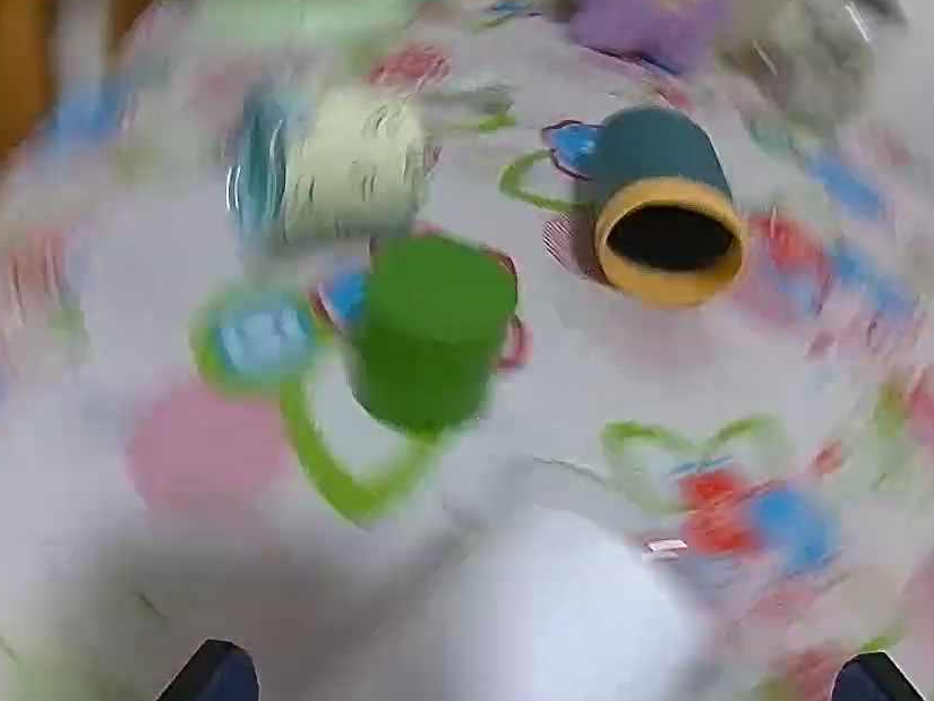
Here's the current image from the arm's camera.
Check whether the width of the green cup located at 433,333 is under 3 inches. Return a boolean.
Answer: True
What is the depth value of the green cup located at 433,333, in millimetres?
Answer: ~205 millimetres
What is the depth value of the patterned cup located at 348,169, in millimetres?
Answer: ~239 millimetres
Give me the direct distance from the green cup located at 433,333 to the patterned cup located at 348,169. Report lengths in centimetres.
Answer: ~8.7 centimetres
